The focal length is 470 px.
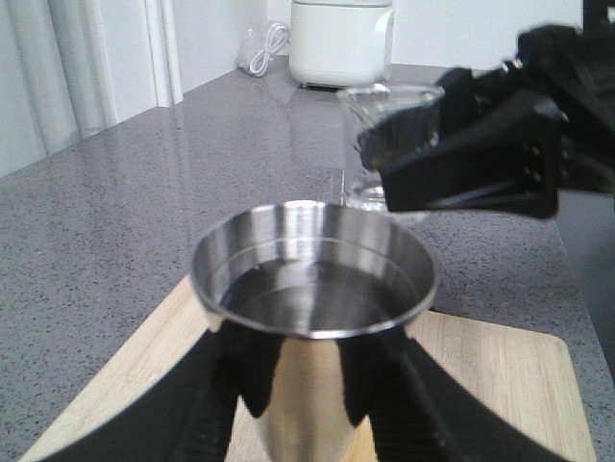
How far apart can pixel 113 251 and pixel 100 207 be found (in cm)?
9.5

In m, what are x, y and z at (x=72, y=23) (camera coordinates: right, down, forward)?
(-0.317, -0.253, 0.644)

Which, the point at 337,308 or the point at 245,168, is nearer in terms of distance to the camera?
the point at 337,308

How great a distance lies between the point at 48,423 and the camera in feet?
0.887

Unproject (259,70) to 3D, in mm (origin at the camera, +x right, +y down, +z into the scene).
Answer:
(-112, -328, 1107)

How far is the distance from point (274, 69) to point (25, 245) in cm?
84.5

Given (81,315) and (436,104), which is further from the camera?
(81,315)

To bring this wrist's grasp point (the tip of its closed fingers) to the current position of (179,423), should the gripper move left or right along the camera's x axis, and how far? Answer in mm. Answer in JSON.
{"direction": "left", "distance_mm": 18}

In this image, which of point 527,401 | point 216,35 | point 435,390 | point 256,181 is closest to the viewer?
point 435,390

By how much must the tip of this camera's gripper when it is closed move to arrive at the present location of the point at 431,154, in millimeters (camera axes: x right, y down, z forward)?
(53, -57, 86)

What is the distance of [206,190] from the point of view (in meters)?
0.555

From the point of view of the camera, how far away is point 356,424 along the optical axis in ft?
0.331

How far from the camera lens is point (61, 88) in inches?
24.97

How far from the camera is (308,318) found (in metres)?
0.111

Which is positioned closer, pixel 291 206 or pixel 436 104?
pixel 291 206

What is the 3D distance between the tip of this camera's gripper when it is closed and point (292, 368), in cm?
3.8

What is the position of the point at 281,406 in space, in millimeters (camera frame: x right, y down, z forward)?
(-5, 36, 88)

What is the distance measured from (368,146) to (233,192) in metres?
0.356

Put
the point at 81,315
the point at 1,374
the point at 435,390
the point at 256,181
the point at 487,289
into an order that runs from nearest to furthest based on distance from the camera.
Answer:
the point at 435,390
the point at 1,374
the point at 81,315
the point at 487,289
the point at 256,181

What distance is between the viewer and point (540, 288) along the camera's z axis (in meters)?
0.407

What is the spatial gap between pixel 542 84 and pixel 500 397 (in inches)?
7.00

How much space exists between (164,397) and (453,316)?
0.301 m

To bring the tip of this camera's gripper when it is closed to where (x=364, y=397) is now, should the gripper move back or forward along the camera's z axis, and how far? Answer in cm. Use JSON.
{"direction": "back", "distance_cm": 2.4}

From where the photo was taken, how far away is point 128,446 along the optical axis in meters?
0.063

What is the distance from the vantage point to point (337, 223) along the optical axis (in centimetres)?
10.8

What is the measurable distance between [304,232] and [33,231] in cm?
43.8

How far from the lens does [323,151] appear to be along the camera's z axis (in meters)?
0.686
